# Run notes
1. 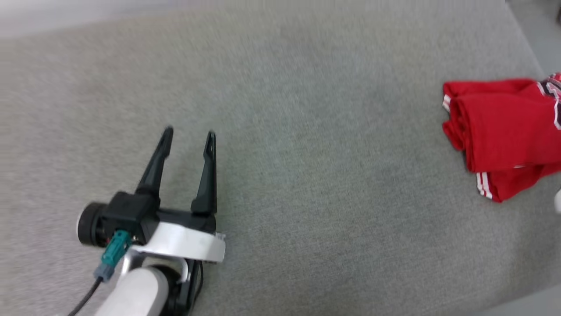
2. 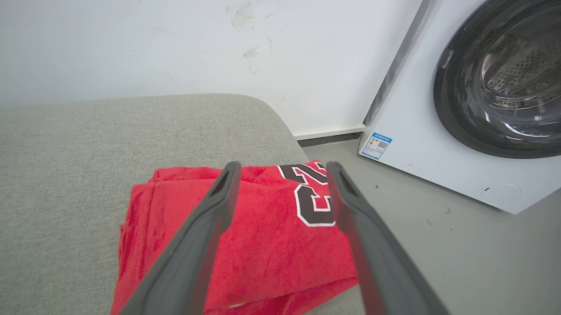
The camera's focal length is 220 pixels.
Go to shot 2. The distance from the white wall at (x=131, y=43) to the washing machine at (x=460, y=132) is 91.2 cm.
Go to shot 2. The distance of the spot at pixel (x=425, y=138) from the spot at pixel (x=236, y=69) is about 65.6 cm.
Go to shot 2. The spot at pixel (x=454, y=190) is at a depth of 81.8 cm.
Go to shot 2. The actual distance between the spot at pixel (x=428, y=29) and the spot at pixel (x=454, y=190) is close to 61.5 cm.
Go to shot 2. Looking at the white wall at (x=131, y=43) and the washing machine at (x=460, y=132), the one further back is the washing machine.
